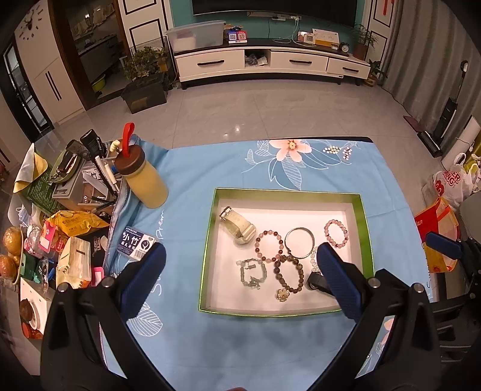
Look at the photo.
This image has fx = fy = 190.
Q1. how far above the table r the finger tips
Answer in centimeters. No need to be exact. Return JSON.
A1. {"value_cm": 21}

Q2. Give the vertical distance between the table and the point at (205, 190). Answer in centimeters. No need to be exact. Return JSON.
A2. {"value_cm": 0}

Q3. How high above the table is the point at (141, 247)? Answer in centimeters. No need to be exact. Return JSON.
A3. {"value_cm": 3}

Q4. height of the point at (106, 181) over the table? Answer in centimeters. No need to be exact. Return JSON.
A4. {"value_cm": 8}

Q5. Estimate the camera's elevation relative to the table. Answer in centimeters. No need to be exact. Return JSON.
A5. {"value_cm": 34}

